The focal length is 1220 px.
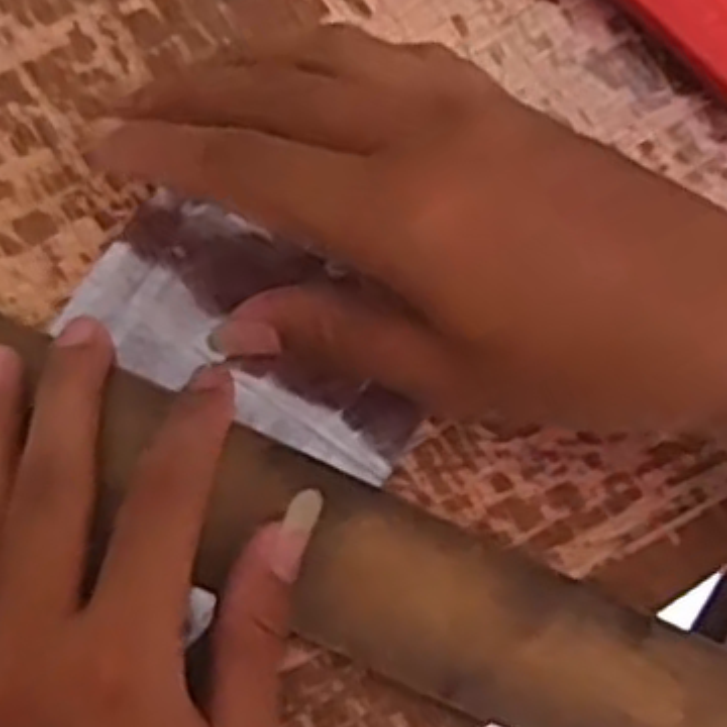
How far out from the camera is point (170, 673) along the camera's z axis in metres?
0.289

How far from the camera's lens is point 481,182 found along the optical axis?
0.989 ft

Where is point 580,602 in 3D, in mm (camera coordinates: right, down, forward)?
(62, 69, 351)

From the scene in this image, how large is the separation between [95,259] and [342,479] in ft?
0.324

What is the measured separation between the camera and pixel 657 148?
0.394 meters

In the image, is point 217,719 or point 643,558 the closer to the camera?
point 217,719

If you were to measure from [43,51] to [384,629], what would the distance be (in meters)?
0.204

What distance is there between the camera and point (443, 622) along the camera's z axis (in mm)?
344

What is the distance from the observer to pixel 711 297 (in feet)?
0.980

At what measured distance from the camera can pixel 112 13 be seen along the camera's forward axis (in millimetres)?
385

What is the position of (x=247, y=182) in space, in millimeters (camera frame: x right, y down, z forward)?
(-30, -46, 316)

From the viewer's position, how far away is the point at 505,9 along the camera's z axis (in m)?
0.401

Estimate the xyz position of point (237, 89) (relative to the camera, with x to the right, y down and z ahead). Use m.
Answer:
(-0.035, -0.074, 0.336)

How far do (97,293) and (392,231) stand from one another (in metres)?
0.100

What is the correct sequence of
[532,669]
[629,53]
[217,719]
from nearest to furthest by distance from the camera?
[217,719]
[532,669]
[629,53]

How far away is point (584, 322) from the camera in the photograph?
11.70 inches

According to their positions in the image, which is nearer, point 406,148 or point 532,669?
point 406,148

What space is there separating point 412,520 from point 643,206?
110mm

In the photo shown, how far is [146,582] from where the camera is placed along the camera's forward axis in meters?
0.294

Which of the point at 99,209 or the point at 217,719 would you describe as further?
the point at 99,209

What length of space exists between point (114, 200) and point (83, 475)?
9.7cm

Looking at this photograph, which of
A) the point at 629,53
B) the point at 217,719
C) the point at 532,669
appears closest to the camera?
the point at 217,719

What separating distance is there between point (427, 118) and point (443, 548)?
121 millimetres
